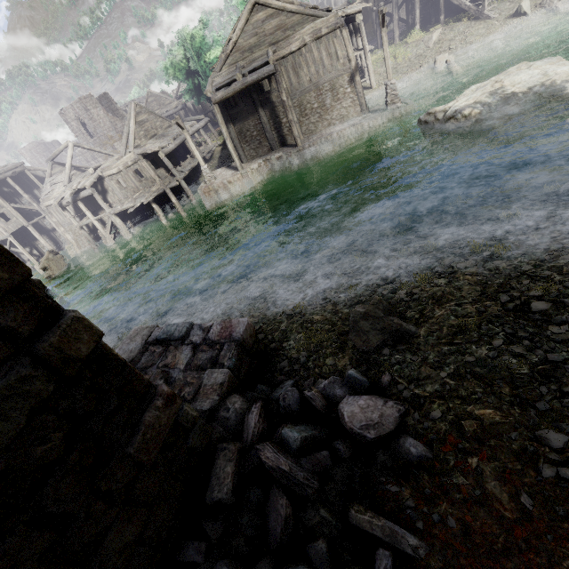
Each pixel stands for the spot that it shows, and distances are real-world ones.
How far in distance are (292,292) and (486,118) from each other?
36.6ft

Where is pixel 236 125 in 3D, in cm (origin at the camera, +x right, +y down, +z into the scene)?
(-361, -1204, 2158)

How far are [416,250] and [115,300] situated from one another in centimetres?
1560

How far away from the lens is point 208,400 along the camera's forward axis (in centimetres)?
466

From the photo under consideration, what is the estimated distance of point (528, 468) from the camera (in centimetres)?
296

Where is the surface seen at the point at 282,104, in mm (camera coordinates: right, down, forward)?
(-161, -13081, 20672)

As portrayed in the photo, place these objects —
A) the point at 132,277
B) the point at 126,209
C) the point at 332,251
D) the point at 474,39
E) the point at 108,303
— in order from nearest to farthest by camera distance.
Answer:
the point at 332,251 → the point at 108,303 → the point at 132,277 → the point at 474,39 → the point at 126,209

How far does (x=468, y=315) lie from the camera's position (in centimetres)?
517

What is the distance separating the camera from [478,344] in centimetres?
454

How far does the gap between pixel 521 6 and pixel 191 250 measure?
28737 millimetres

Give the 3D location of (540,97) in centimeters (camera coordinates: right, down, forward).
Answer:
(1011, -737, 1121)

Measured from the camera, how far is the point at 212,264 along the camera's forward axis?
46.9 ft

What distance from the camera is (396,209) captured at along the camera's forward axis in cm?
1100

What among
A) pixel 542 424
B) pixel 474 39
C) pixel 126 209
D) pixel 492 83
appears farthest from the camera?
pixel 126 209

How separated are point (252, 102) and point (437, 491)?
23715mm

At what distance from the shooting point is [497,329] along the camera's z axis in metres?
4.65

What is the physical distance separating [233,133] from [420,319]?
69.6ft

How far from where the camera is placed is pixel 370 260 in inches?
339

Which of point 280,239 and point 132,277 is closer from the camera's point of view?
point 280,239

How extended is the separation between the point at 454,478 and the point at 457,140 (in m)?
13.7

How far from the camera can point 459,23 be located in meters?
23.5

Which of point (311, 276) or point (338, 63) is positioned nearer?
point (311, 276)

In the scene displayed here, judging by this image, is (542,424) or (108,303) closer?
(542,424)
